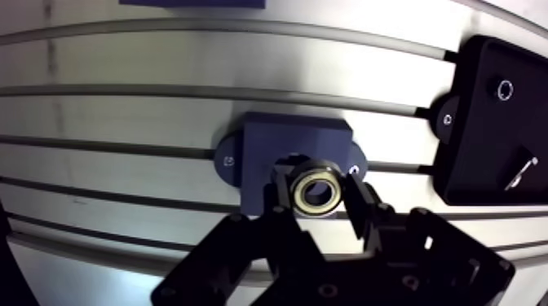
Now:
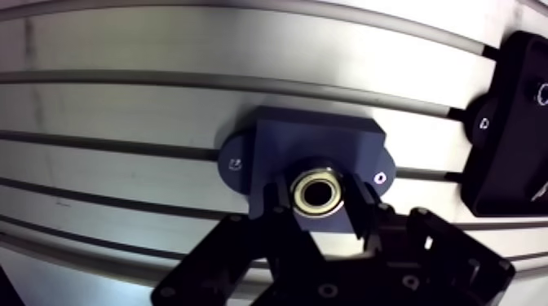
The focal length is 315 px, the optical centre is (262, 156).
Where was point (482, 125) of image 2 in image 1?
[445, 121]
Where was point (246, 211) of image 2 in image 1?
[239, 202]
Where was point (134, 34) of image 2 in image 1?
[143, 54]
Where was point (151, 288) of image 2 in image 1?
[159, 279]
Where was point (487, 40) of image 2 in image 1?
[446, 46]
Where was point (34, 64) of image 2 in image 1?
[56, 79]
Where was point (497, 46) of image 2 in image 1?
[456, 50]
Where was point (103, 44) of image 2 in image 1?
[117, 62]
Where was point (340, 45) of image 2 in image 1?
[313, 59]
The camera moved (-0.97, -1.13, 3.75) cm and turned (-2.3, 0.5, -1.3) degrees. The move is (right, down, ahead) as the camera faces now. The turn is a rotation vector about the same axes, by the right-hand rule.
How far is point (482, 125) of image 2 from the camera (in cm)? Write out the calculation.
Same point in image 1: (445, 121)
Lens distortion: too large to triangulate
Depth ≈ 18.1 cm
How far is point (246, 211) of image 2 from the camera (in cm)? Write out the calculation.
Same point in image 1: (239, 202)
Lens distortion: small
With the camera's turn undone = (239, 202) rotated by (2.3, -0.5, 1.3) degrees = (235, 189)
Parallax in y = 189 − 211 = -22 px
Pixels from centre = 189 − 156 = 33 px
Depth = (focal length × move down − pixels from centre × move ahead) / parallax = (315 × (-1.13) − 33 × 3.75) / (-22) = (-355.95 − 123.75) / (-22) = -479.7 / (-22) = 21.8 cm
